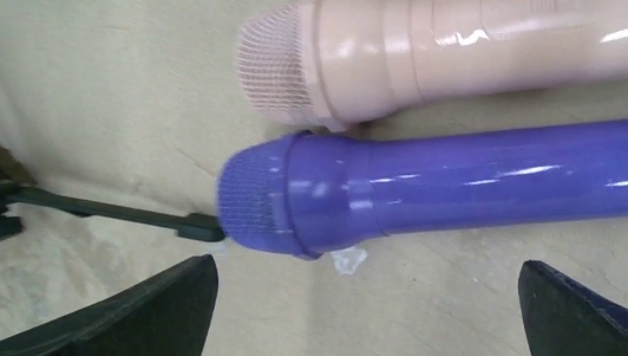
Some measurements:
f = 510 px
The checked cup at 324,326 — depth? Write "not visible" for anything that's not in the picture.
not visible
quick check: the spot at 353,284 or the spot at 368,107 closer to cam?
The nearer one is the spot at 368,107.
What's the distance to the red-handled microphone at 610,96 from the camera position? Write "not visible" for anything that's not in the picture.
not visible
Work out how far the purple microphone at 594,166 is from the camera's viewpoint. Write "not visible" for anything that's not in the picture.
Looks like 14.7cm.
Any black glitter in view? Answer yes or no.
No.
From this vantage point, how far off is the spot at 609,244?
That's 18.0cm.
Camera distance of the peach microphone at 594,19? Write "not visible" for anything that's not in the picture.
It's about 13.8cm away.
